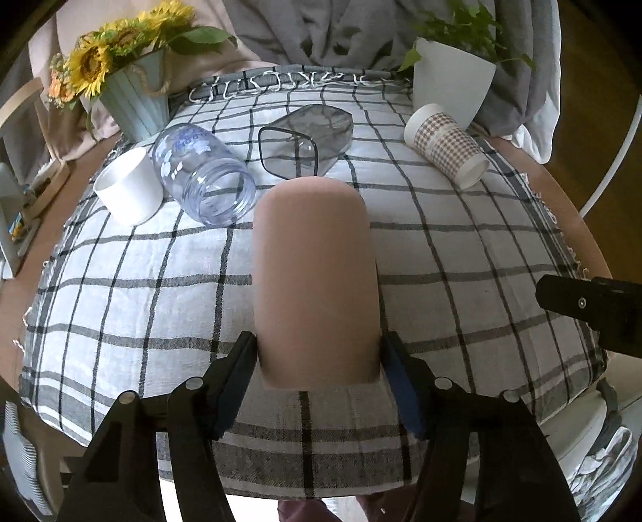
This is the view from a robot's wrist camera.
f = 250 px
Estimate depth: the tall pink cup located at (315, 277). No need to be exact. Answer: 10 cm
Estimate depth: the checked paper cup located at (447, 147). No need to be exact. Answer: 21 cm
Estimate depth: the white plant pot. No need to be exact. Answer: 25 cm
Estimate depth: the checked tablecloth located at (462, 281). No need to be exact. Answer: 18 cm
Estimate depth: the white cup located at (129, 191). No need to be exact. Answer: 17 cm
Estimate depth: the sunflower vase. No need to be exact. Answer: 27 cm
More than 10 cm wide: is that true of the tall pink cup located at (315, 277)? Write 1 for yes and 0 for no. Answer: 0
